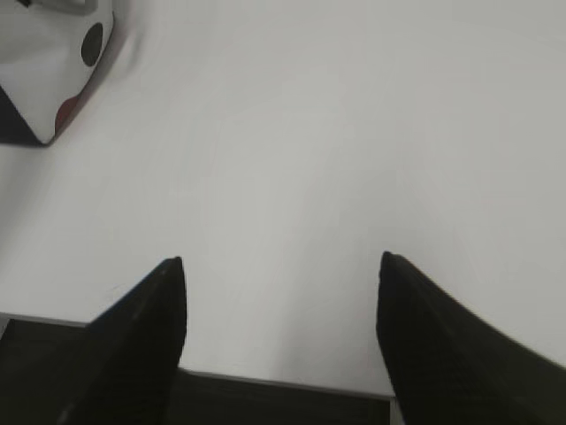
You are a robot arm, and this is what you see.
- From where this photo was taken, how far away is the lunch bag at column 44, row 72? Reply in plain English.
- The camera sees the lunch bag at column 44, row 72 at a depth of 0.420 m.
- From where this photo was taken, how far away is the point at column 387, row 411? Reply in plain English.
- The camera sees the point at column 387, row 411 at a depth of 0.303 m.
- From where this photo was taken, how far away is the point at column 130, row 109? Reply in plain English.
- The camera sees the point at column 130, row 109 at a depth of 0.472 m.
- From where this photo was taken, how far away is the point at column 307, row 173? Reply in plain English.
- The camera sees the point at column 307, row 173 at a depth of 0.411 m.
